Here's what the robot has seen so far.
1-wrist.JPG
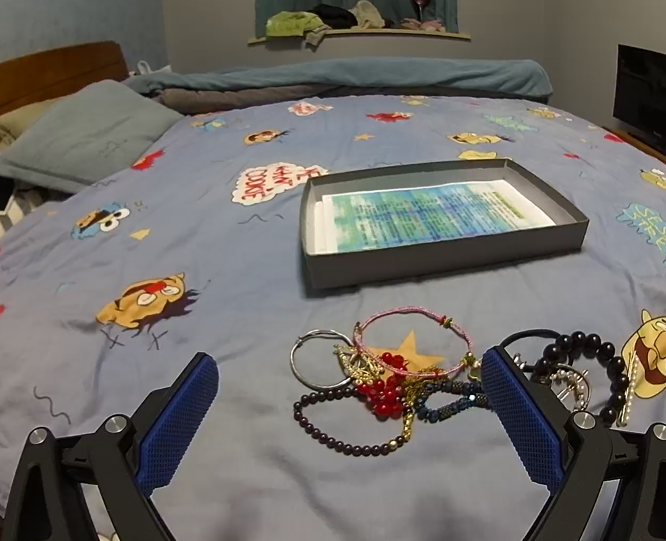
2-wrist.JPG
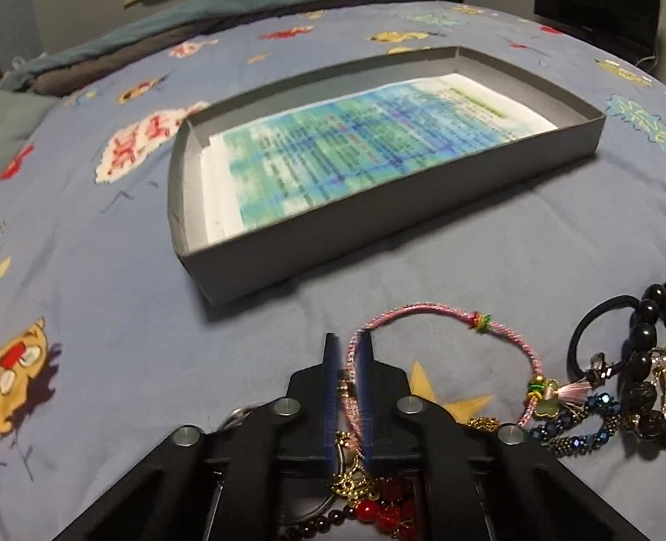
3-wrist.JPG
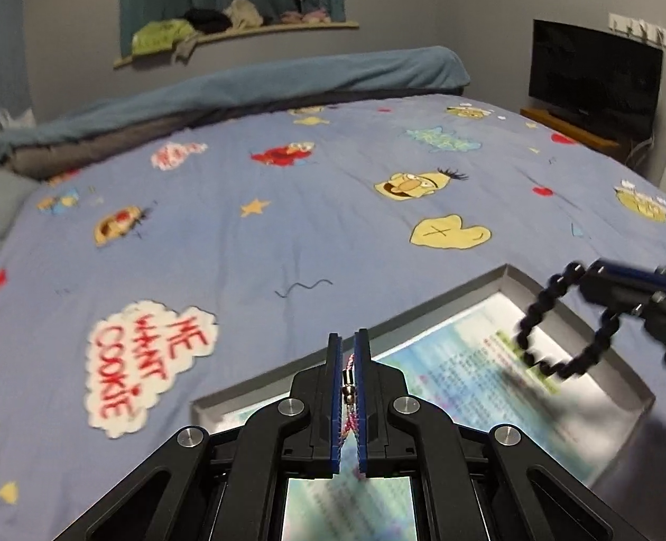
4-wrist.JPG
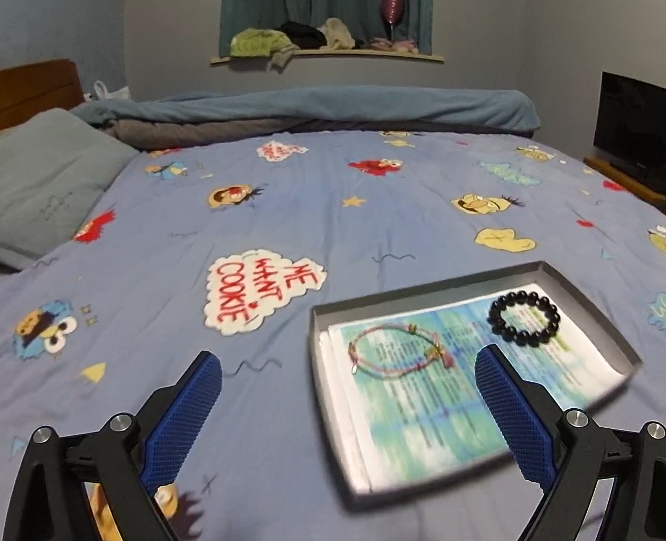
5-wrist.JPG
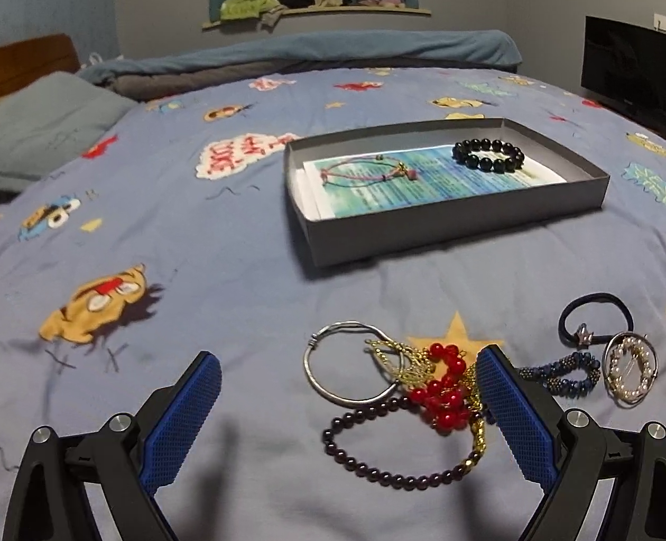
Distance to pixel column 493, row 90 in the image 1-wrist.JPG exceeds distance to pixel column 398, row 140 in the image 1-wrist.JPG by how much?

Approx. 41.5 cm

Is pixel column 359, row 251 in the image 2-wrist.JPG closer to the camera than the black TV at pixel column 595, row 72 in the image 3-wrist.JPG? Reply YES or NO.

YES

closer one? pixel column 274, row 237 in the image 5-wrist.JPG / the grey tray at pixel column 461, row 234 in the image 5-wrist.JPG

The grey tray at pixel column 461, row 234 in the image 5-wrist.JPG

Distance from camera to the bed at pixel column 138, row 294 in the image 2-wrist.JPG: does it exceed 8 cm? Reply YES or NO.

YES

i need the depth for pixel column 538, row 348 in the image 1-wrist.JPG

Approx. 20.0 cm

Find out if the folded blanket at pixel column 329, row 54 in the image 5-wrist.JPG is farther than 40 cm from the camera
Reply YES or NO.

YES

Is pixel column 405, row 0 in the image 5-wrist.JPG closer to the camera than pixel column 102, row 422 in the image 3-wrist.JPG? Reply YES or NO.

NO

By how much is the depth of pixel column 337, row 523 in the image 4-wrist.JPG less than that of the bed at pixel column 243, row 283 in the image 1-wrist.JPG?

13.0 cm

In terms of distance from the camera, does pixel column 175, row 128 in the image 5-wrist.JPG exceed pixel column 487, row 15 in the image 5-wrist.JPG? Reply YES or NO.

NO

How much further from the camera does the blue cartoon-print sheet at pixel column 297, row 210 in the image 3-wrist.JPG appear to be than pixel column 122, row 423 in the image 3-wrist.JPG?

Approx. 23.7 cm

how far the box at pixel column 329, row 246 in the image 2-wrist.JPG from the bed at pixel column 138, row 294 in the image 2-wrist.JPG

Approx. 11.5 cm

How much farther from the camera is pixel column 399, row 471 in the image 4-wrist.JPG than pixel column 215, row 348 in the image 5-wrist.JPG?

3.1 cm

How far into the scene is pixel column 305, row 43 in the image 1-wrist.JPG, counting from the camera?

Approx. 190.0 cm

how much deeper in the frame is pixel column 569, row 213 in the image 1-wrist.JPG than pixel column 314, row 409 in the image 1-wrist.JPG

Approx. 9.5 cm

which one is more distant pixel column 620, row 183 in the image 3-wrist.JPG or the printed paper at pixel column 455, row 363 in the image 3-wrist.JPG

Pixel column 620, row 183 in the image 3-wrist.JPG

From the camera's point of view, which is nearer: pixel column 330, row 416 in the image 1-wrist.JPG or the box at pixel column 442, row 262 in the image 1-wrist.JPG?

Pixel column 330, row 416 in the image 1-wrist.JPG

